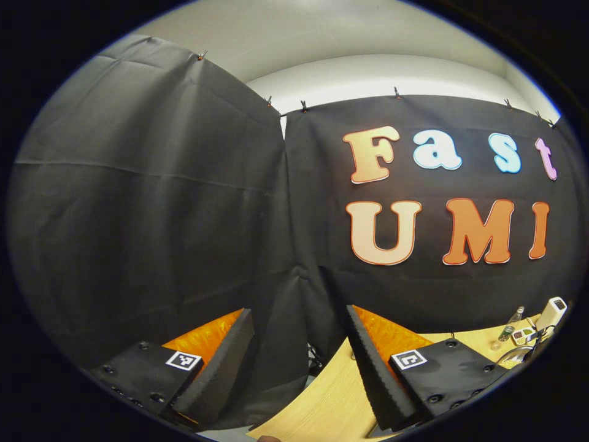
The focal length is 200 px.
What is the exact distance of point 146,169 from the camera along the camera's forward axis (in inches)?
14.97

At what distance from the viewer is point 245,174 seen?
0.732m

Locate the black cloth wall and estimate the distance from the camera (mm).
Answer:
(149, 202), 387 mm

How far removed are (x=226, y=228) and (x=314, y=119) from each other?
860 mm

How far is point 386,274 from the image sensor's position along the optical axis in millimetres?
701

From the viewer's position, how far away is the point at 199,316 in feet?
1.487

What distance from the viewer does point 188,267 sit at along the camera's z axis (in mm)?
463

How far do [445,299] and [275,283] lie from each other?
2.488 ft

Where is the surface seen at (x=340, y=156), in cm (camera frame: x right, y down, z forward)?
(22.0, -34.7, 87.1)

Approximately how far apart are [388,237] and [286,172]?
645 millimetres

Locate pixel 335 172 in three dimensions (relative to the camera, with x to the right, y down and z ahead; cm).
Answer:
(19.3, -25.6, 87.9)

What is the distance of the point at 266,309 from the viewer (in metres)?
0.720

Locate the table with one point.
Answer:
(327, 399)

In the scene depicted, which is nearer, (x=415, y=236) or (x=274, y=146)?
(x=415, y=236)

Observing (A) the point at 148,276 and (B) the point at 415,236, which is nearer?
(A) the point at 148,276

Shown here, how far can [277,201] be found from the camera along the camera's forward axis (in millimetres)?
909

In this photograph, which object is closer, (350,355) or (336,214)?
(350,355)

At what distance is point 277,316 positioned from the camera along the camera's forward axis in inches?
30.43

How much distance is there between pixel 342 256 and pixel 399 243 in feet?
0.833
